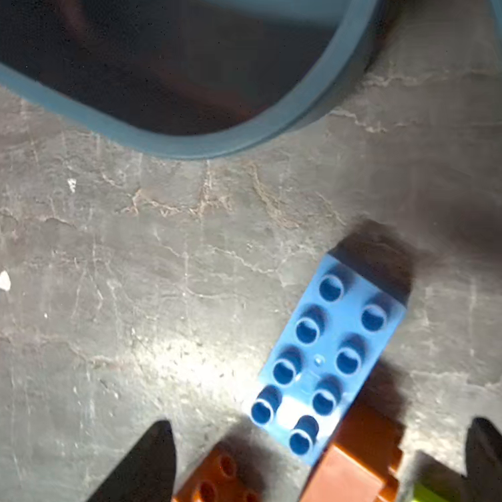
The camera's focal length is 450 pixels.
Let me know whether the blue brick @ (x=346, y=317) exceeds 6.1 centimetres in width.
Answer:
No.
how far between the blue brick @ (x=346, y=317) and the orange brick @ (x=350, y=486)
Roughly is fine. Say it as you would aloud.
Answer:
Five centimetres.
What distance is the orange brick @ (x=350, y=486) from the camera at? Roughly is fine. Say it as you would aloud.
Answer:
Fourteen centimetres.
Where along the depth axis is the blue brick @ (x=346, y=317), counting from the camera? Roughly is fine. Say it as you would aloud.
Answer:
Fifteen centimetres.
